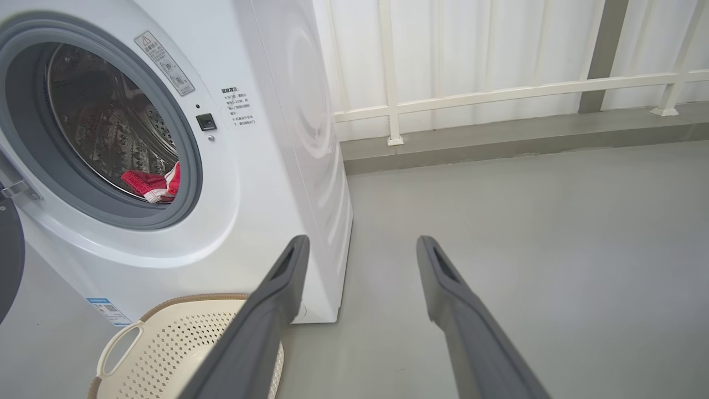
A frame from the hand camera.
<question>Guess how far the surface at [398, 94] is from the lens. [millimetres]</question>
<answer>Around 1246 mm.</answer>
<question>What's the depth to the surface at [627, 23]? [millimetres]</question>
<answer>Roughly 998 mm from the viewpoint.</answer>
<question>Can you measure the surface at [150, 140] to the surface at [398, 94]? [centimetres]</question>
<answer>My estimate is 98.6 cm.</answer>
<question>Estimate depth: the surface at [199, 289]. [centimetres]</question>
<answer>About 56.7 cm from the camera.</answer>
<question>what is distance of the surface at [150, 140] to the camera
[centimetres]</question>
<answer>Looks like 77.0 cm.</answer>
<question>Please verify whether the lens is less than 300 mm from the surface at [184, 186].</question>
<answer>no</answer>
